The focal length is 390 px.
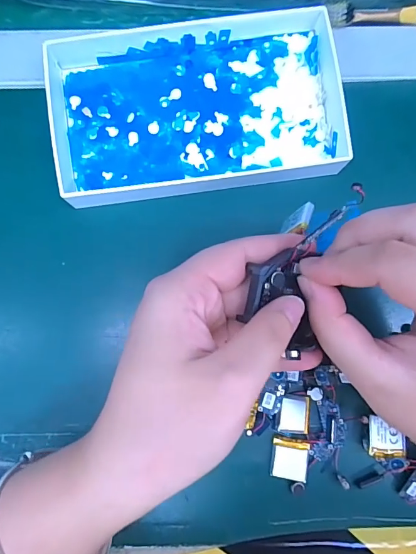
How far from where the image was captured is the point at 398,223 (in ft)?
0.535

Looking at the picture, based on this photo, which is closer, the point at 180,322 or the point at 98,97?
the point at 180,322

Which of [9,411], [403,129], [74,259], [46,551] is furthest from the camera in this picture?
[74,259]

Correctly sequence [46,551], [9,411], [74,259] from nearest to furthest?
1. [46,551]
2. [9,411]
3. [74,259]

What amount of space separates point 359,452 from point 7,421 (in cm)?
21.6

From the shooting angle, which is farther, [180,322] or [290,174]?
[290,174]

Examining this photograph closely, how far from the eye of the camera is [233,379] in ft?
0.484

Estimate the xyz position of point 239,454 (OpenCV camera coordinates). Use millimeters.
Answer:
(19, 108, 238)

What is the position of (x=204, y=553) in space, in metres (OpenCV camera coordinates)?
(-0.002, 0.164, 0.233)

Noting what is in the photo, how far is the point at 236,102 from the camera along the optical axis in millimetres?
257

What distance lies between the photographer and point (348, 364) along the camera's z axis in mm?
173

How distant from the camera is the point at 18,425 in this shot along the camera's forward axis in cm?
23.9

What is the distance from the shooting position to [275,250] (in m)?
0.186

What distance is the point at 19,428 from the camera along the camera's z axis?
0.238m

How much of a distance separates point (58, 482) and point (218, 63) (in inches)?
10.03

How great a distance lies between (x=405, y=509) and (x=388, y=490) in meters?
0.014

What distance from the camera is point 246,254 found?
0.182m

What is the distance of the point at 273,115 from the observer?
256mm

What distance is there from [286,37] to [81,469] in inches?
10.89

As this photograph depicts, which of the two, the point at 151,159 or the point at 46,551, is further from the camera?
the point at 151,159

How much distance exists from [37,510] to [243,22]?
0.290 m

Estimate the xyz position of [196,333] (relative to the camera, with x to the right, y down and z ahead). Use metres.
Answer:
(-0.005, 0.023, 0.162)

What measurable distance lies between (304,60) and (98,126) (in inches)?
5.59
